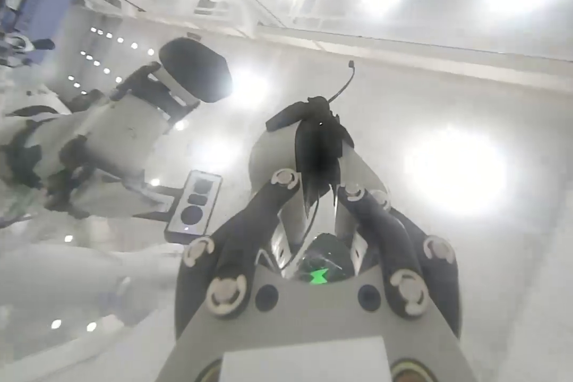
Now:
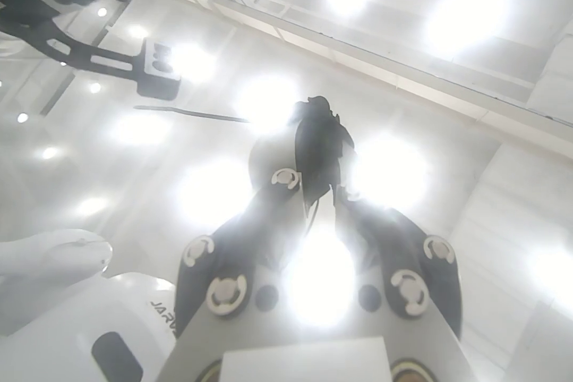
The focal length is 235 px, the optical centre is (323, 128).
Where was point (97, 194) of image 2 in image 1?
hidden
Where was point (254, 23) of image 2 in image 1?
[296, 41]
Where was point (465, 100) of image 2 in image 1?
[542, 72]
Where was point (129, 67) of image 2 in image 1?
moved
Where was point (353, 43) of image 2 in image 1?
[395, 38]
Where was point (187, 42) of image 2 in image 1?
[243, 72]
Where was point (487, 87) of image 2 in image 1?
[570, 52]
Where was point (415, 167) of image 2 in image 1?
[490, 158]
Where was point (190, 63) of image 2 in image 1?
[248, 90]
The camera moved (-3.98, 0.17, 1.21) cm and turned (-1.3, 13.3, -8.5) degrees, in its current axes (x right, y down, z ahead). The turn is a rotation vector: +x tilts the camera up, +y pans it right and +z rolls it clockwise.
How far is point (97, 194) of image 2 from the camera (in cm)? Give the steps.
Same point in image 1: hidden, so can't triangulate
Depth ≈ 577.6 cm
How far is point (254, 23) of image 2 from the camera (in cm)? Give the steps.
Same point in image 1: (296, 41)
Lens distortion: small
Without the rotation = (296, 41) rotated by (1.3, -13.3, 8.5) degrees = (253, 23)
Parallax in x = 253 - 254 = -1 px, too small to triangulate
Depth ≈ 644.0 cm
